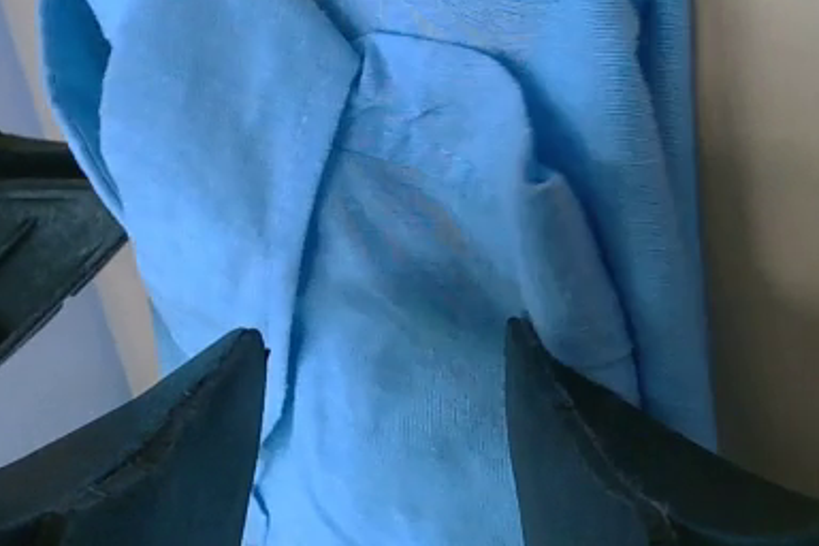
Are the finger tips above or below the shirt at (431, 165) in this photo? Below.
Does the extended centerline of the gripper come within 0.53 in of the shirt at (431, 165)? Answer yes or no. No.
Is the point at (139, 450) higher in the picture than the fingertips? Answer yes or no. No.
